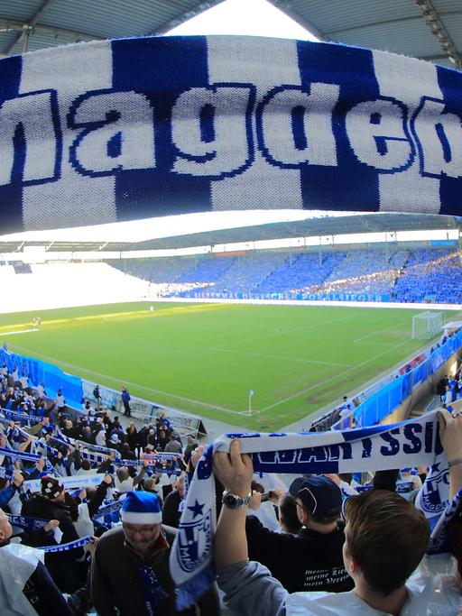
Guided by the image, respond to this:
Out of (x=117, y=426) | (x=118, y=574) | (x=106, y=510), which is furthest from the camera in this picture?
(x=117, y=426)

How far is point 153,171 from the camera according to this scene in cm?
113

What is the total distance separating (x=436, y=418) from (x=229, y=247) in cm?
6749

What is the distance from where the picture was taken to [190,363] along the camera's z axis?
20.8 meters

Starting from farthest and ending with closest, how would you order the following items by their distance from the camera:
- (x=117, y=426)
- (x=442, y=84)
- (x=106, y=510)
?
(x=117, y=426), (x=106, y=510), (x=442, y=84)

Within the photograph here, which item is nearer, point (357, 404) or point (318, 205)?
point (318, 205)

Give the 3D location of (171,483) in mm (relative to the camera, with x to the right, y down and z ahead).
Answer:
(-818, 2436, 6336)

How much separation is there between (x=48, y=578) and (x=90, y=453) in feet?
21.5

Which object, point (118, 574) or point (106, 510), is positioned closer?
point (118, 574)

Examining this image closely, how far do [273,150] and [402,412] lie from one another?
520 inches

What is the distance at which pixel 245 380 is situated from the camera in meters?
17.7

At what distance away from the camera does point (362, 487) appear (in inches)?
199

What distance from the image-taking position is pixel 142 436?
9789mm

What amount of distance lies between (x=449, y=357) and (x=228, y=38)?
58.3 ft

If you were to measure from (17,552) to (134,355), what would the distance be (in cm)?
2116

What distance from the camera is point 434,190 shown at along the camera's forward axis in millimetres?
1365

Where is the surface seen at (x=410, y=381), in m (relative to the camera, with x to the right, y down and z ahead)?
(5.25, 2.14, 13.42)

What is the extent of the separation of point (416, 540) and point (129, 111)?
1.28 m

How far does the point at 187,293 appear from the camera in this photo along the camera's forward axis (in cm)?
6062

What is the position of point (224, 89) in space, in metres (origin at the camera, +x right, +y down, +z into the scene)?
(-0.02, -0.56, 1.17)

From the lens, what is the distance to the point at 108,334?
29.3 meters

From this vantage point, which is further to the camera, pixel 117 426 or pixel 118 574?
pixel 117 426

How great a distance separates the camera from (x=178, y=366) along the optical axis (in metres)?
20.1
